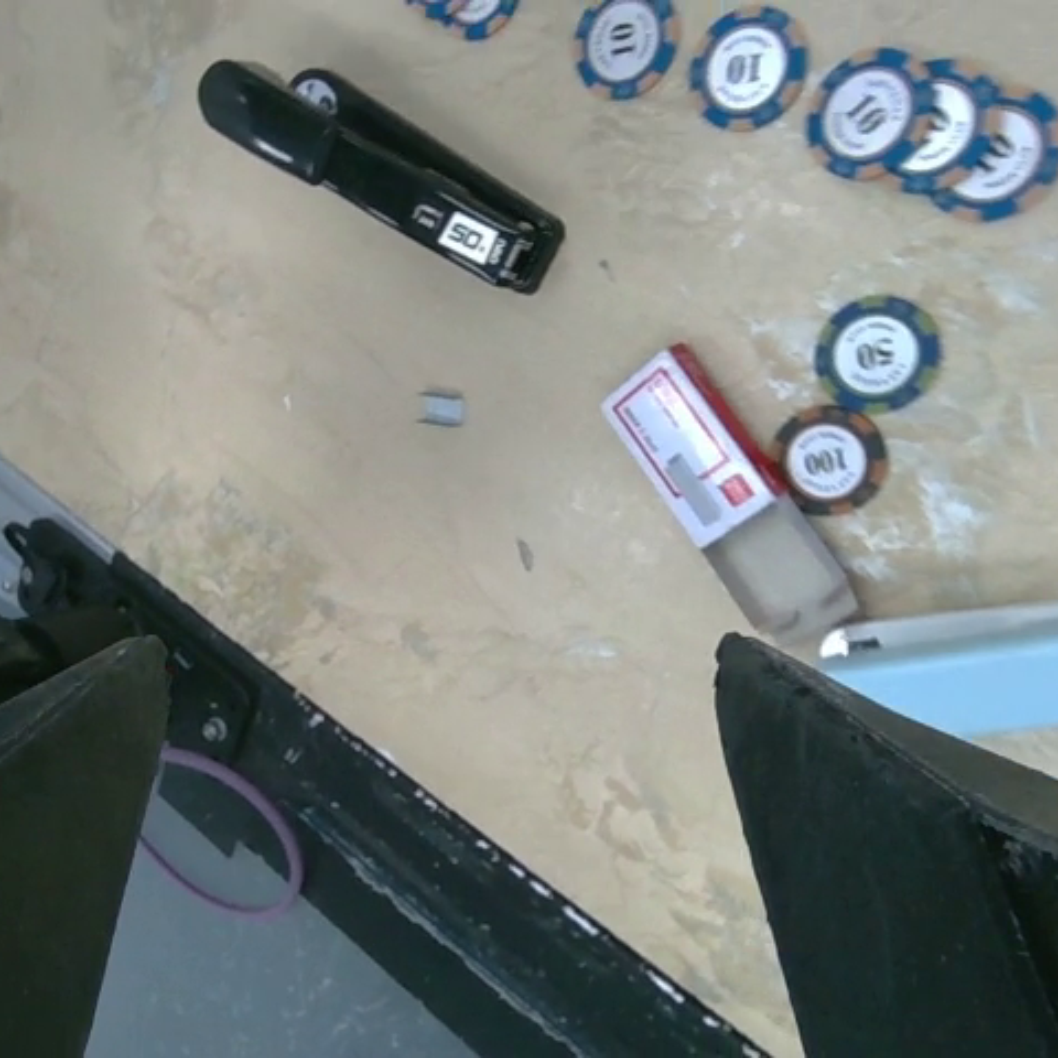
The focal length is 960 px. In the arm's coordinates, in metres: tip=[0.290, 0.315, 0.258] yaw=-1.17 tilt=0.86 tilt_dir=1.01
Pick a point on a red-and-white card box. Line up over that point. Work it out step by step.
Red-and-white card box: pixel (668, 413)
Going straight down, the gripper lands at: (800, 540)
Gap right in the picture ≈ -0.047 m
Gap up in the picture ≈ 0.045 m
Picture right, in the arm's axes = (cos(yaw), sin(yaw)) = (cos(-1.17), sin(-1.17)) = (0.390, -0.921)
Picture up, in the arm's axes = (-sin(yaw), cos(yaw)) = (0.921, 0.390)
Move = gap right × picture right + gap up × picture up = -0.047 × (0.390, -0.921) + 0.045 × (0.921, 0.390) = (0.023, 0.061) m
Goal = tip + move = (0.290, 0.315) + (0.023, 0.061) = (0.313, 0.376) m
Length of the move = √(0.023² + 0.061²) = 0.065 m
Lined up to begin with (within 0.02 m)? 0.065 ≥ 0.02, so no
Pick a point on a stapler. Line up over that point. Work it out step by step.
Stapler: pixel (311, 122)
Going straight down, the gripper lands at: (800, 540)
Gap right in the picture ≈ -0.171 m
Gap up in the picture ≈ 0.154 m
Picture right, in the arm's axes = (cos(yaw), sin(yaw)) = (cos(-1.17), sin(-1.17)) = (0.390, -0.921)
Picture up, in the arm's axes = (-sin(yaw), cos(yaw)) = (0.921, 0.390)
Move = gap right × picture right + gap up × picture up = -0.171 × (0.390, -0.921) + 0.154 × (0.921, 0.390) = (0.075, 0.218) m
Goal = tip + move = (0.290, 0.315) + (0.075, 0.218) = (0.365, 0.533) m
Length of the move = √(0.075² + 0.218²) = 0.231 m
Lined up to begin with (within 0.02 m)? 0.231 ≥ 0.02, so no
